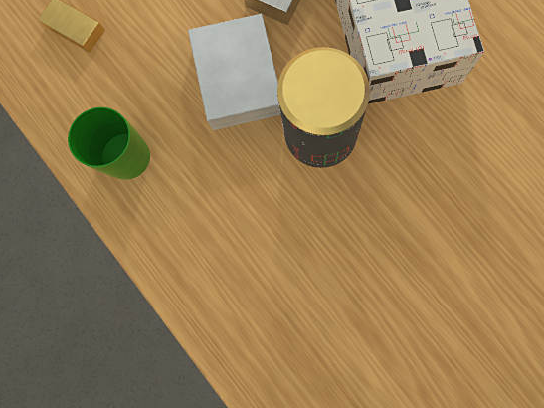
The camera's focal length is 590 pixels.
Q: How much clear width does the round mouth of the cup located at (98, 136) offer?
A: 47 mm
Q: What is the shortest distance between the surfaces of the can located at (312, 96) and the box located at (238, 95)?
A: 5 mm
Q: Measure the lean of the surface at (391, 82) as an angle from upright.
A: 0°
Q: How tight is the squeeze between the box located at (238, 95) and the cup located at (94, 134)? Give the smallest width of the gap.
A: 57 mm
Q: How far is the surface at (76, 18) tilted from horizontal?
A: 0°
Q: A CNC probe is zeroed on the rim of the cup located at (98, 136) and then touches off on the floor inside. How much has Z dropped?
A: 67 mm
